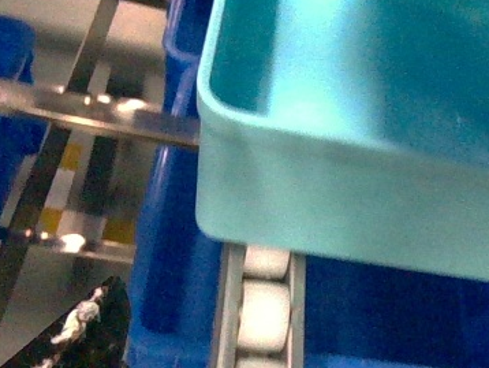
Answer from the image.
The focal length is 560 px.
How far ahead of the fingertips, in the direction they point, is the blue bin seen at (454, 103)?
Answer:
0.259 metres
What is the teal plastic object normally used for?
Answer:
Holding or storing things
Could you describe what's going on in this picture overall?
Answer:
A pale teal plastic container fills the upper right, above a metal track holding white rollers. Behind and around it are deep blue plastic surfaces and a frame of metal bars. Part of something dark pokes in at the lower left corner, and the whole image is rather blurry.
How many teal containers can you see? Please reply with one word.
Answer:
One
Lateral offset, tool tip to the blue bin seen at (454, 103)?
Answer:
Right 0.086 metres
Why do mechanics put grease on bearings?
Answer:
Grease reduces friction and wear so the moving parts turn smoothly and last longer.
